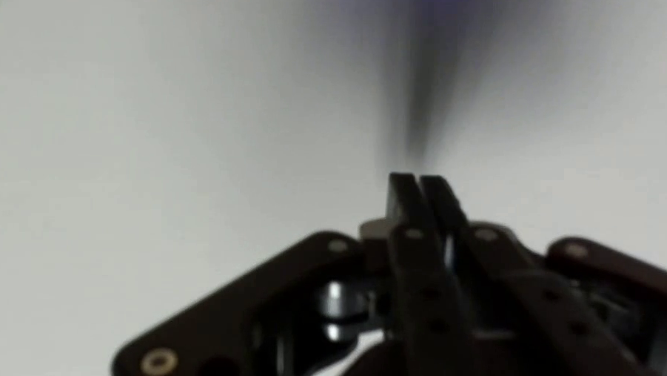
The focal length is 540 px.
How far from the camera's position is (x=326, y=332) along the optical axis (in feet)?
0.409

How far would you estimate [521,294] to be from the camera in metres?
0.101

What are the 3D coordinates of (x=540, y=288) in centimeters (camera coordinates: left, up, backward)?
(-3.8, -1.8, -10.2)

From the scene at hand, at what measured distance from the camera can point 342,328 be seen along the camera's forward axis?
125 mm

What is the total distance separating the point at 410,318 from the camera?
9.3 cm

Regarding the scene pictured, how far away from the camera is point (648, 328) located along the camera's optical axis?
110mm

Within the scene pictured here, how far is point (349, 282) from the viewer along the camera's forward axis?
122 mm

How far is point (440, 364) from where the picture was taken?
7.9 cm

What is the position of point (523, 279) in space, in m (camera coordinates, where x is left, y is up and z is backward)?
(-0.036, -0.017, -0.105)

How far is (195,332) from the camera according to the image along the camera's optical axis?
0.094m

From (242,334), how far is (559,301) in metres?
0.056

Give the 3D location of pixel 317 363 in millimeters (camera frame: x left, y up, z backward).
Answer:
(4, -39, -122)

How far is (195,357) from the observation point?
0.291 feet

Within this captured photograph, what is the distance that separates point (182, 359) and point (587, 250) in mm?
89
